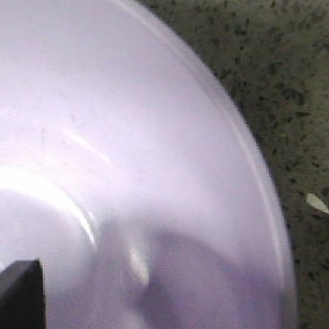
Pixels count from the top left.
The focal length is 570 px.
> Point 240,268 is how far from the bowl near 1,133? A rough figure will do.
Looks like 7 centimeters.
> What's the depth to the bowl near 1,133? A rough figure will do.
The camera is 15 centimeters from the bowl near 1,133.
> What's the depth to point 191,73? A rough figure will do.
Estimated at 11 centimeters.
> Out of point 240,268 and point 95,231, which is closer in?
Looks like point 240,268.
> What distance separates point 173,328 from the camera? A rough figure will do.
Maybe 14 centimeters.
